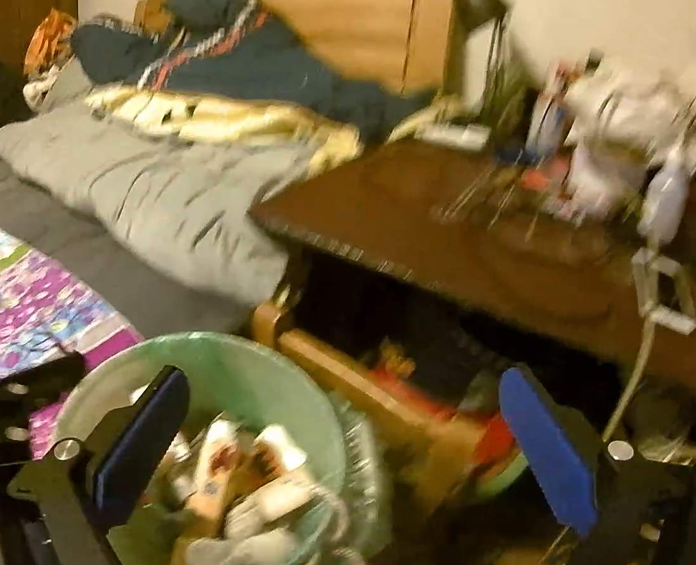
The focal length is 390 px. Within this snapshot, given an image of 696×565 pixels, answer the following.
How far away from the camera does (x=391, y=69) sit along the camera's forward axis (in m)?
0.941

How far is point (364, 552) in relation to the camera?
0.230m

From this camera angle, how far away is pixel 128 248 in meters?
0.550

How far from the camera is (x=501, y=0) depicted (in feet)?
1.783

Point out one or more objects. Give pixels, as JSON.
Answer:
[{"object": "white cable", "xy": [636, 370]}]

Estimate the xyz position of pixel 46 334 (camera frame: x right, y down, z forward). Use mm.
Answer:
(-380, 73, 379)

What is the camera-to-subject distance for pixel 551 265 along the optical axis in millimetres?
400

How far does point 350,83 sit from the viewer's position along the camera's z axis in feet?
2.534

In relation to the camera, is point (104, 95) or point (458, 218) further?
point (104, 95)

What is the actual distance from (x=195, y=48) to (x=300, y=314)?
0.847 metres

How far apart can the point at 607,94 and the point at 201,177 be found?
2.135ft

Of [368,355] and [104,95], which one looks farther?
[104,95]

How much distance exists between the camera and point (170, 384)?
9.8cm

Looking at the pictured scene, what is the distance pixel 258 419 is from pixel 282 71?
0.734 m

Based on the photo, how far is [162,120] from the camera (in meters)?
0.756

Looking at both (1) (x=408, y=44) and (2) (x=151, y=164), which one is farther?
(1) (x=408, y=44)

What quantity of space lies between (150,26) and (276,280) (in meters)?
1.586

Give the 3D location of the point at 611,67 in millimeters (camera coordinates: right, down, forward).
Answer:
(473, -371, 490)
